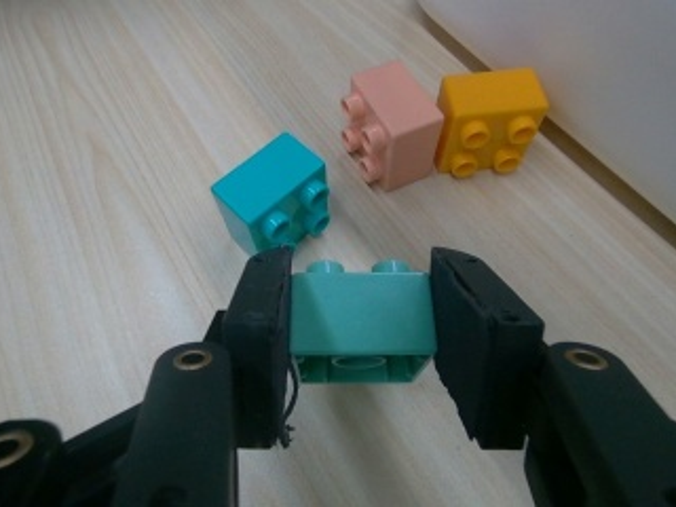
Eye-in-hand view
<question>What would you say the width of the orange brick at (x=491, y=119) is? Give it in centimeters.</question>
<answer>3.2 cm</answer>
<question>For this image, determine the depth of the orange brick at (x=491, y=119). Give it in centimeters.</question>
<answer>15.0 cm</answer>
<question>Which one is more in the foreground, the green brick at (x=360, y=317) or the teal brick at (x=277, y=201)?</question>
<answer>the green brick</answer>
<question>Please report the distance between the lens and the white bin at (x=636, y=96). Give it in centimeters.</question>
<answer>13.6 cm</answer>
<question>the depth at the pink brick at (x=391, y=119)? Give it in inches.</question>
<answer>5.9 in</answer>
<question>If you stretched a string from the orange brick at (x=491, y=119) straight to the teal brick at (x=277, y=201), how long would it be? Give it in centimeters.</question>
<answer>7.6 cm</answer>
